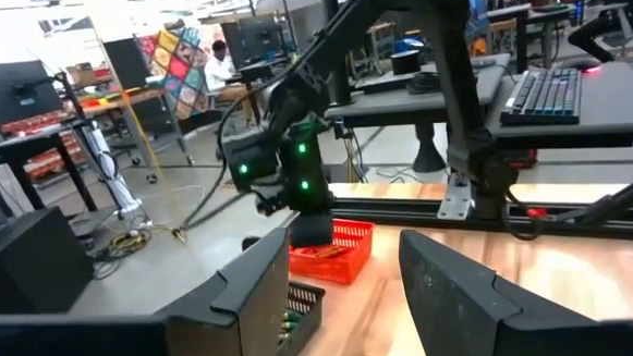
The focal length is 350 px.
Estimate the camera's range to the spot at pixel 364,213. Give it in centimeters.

Around 72.9 centimeters.

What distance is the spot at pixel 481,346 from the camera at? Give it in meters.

Around 0.064 meters.

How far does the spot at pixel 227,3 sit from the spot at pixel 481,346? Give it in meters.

Around 5.780 meters.

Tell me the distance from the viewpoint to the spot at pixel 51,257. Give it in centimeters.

Around 208.9 centimeters.

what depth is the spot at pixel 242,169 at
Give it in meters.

Around 0.475 meters.

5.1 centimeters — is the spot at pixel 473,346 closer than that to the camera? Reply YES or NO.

NO.

